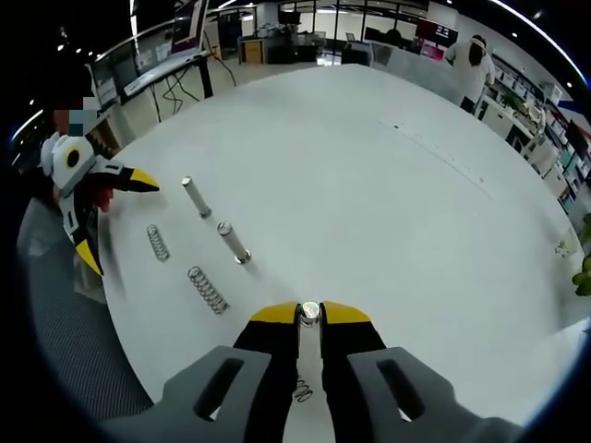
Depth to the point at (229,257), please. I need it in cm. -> Its depth is about 18.9 cm.
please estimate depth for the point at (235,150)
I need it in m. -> Depth: 0.295 m.
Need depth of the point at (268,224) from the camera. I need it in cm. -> The depth is 21.3 cm.
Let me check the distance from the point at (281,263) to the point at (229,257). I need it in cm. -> roughly 5.5 cm
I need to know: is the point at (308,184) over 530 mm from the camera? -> no
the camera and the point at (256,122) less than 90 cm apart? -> yes
